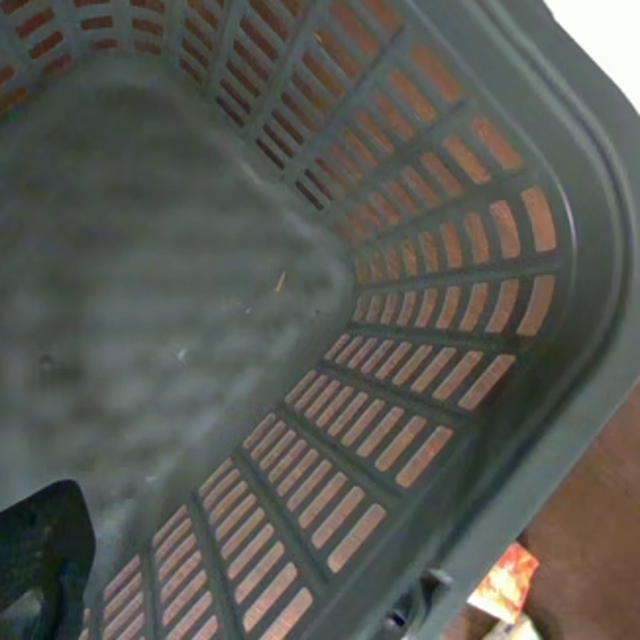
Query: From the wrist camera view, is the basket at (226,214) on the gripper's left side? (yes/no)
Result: Yes
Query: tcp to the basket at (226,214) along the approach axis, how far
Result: 32.5 cm
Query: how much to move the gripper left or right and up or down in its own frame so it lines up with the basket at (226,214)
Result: Left by 12.1 cm; down by 6.8 cm
